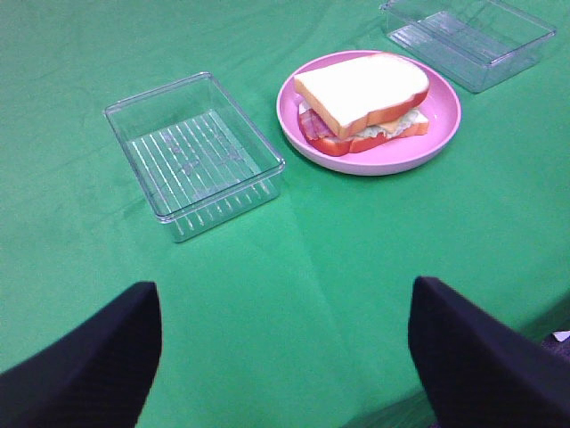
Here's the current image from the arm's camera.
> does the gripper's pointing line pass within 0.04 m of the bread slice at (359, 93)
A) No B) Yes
A)
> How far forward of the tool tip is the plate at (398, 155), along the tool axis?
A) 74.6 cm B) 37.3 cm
B)
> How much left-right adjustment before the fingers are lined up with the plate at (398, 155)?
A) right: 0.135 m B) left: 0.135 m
A)
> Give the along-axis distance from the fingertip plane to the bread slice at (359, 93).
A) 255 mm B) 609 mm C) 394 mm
C)
